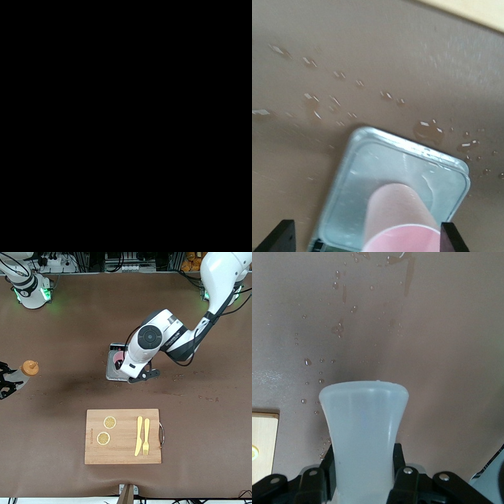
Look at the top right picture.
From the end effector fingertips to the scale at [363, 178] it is 10.6 cm.
